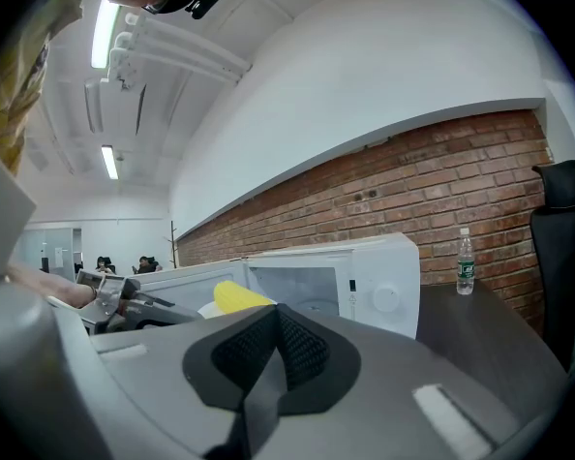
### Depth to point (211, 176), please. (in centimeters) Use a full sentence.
Looking through the camera, point (211, 176) is about 143.4 cm away.

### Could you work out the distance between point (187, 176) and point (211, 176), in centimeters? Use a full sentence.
The Euclidean distance from point (187, 176) to point (211, 176) measures 108.5 cm.

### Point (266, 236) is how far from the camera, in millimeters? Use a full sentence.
The distance from the camera to point (266, 236) is 1080 mm.

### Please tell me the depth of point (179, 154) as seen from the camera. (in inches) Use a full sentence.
The estimated depth of point (179, 154) from the camera is 95.1 in.

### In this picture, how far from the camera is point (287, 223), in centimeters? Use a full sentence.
Point (287, 223) is at a depth of 95.6 cm.

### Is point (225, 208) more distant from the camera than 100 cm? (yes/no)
yes

